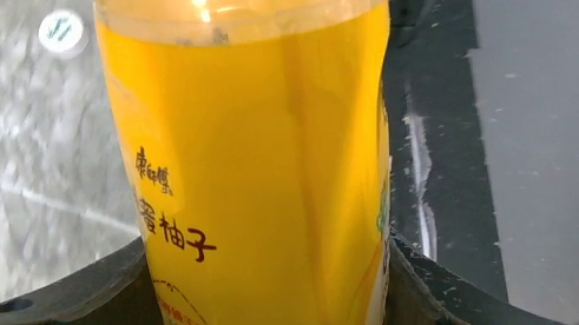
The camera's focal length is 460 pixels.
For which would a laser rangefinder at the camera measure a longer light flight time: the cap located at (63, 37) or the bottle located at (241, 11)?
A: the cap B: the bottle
A
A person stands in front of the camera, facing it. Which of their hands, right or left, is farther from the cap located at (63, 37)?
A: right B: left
B
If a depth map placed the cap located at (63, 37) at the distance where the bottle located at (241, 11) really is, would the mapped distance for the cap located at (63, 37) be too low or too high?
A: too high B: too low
B
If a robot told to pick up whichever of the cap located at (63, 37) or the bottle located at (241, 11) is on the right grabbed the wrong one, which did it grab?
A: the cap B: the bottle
A
